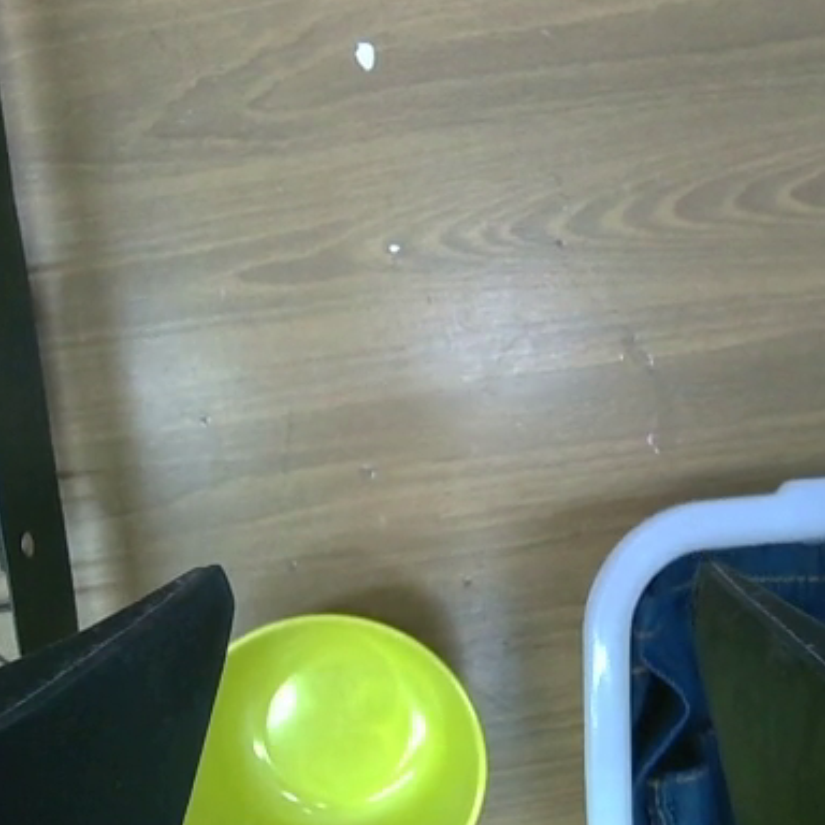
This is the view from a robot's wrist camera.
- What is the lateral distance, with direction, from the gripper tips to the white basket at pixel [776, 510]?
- Right by 9.0 cm.
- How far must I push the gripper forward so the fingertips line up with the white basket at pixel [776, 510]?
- 6.9 cm.
